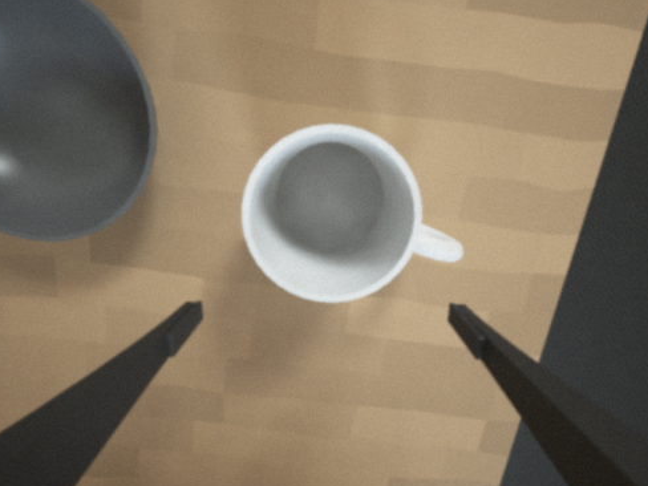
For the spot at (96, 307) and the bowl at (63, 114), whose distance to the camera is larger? the spot at (96, 307)
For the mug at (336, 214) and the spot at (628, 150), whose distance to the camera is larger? the spot at (628, 150)
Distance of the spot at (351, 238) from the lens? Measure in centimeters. about 22.8 cm
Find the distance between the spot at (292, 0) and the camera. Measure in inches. about 7.7 in
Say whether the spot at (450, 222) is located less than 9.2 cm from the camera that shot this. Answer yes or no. no
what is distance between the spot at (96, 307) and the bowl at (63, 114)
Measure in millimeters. about 134 mm
